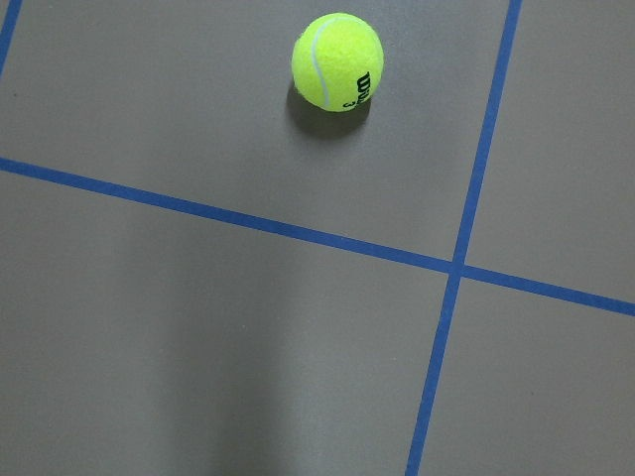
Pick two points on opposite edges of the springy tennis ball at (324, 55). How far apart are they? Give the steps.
Physical size ~ 6.7 cm
Opposite edges: (295, 41), (379, 83)
Apparent size = sqrt((379 - 295)**2 + (83 - 41)**2) = 94 px
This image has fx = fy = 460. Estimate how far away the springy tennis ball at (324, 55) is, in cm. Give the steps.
Depth = focal length * physical size / apparent size = 460 * 6.7 / 94 = 32.8 cm
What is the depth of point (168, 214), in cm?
36.9
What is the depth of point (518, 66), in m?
0.380
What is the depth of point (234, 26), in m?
0.377
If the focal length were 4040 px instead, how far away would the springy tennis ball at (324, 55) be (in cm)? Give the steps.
Depth = focal length * physical size / apparent size = 4040 * 6.7 / 94 = 288.0 cm
